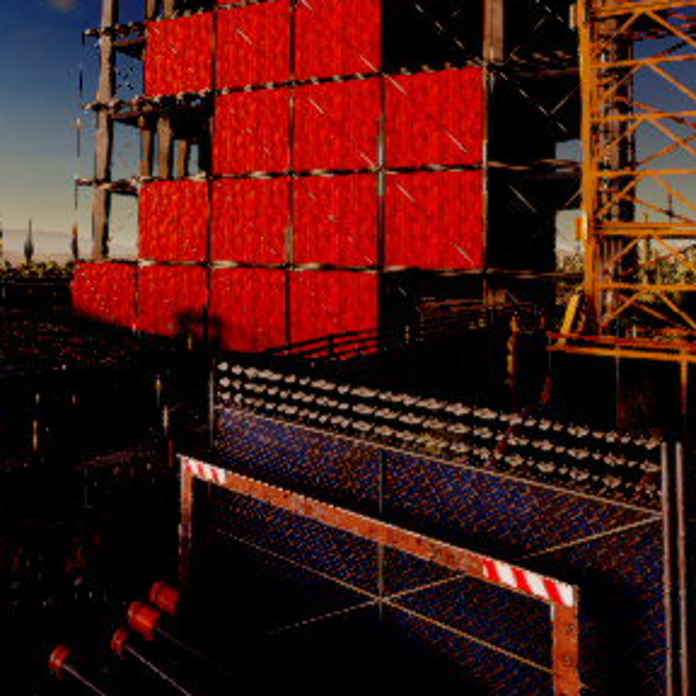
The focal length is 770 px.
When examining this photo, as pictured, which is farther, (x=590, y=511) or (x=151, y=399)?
(x=151, y=399)

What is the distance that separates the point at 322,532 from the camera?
22.8 feet

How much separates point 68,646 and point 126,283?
102 feet

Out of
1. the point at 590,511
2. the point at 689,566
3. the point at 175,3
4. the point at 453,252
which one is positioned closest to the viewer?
the point at 689,566

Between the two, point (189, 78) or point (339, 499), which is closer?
point (339, 499)

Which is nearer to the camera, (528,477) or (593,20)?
(528,477)

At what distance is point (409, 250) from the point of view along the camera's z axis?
104ft

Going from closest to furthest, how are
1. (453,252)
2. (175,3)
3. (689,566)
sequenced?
(689,566)
(453,252)
(175,3)

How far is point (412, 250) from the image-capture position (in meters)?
31.6

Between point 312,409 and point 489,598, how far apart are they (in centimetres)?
482

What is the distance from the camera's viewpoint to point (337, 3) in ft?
104

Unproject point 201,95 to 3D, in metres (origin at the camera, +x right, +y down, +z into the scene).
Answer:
(-6.66, -11.74, 34.12)

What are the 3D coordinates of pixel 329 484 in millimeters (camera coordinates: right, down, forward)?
(-207, 1070, 6862)

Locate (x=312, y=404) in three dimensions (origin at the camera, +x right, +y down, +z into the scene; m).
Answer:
(-0.52, 0.67, 10.56)

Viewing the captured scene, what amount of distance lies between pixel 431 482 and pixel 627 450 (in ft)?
46.2

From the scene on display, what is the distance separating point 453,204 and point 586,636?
86.7ft

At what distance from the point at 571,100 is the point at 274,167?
44.3 feet

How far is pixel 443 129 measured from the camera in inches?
1206

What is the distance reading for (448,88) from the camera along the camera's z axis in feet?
100

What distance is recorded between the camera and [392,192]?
31.6 metres

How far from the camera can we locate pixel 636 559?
5.37 m

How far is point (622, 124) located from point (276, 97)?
14366 millimetres

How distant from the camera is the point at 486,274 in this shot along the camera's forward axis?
108 feet
